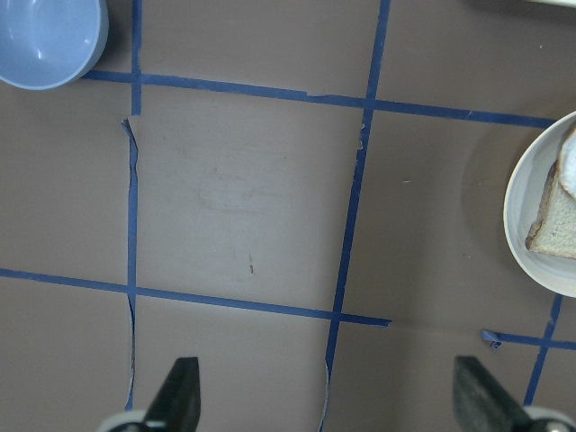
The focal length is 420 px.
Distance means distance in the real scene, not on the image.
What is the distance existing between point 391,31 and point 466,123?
11.8cm

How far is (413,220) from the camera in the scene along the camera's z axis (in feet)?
1.465

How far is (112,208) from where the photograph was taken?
460 mm

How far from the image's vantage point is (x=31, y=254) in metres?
0.479

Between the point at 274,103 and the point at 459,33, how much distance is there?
189 millimetres

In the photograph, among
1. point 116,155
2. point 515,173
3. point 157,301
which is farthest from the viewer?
point 157,301

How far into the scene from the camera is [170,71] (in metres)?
0.421

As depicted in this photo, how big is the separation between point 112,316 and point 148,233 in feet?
0.380

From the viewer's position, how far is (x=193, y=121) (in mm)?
432

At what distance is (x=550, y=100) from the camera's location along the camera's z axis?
0.410 meters

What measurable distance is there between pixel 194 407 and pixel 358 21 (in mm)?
376

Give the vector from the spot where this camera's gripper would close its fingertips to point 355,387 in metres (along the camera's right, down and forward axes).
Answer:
(0.065, 0.146, 0.340)

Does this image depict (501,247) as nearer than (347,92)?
No

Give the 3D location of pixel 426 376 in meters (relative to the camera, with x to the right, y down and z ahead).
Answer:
(0.160, 0.187, 0.492)

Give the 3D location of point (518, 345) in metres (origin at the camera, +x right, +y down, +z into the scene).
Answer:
(0.261, 0.146, 0.475)

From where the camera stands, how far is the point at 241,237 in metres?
0.461

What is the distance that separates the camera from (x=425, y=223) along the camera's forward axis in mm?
447

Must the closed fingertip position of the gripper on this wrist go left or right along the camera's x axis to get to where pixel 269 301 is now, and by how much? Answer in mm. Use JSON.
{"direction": "left", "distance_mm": 36}

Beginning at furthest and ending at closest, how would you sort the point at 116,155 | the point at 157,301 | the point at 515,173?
1. the point at 157,301
2. the point at 116,155
3. the point at 515,173

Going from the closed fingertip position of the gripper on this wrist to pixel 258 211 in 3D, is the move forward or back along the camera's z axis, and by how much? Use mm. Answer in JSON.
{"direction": "forward", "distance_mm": 292}

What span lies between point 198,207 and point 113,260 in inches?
4.69

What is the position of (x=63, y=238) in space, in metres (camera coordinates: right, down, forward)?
(-0.257, 0.024, 0.472)

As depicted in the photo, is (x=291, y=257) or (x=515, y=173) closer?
(x=515, y=173)

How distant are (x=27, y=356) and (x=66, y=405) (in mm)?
79

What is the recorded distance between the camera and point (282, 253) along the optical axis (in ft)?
1.519

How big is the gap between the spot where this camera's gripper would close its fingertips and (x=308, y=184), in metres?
0.297

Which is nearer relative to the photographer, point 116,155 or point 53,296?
point 116,155
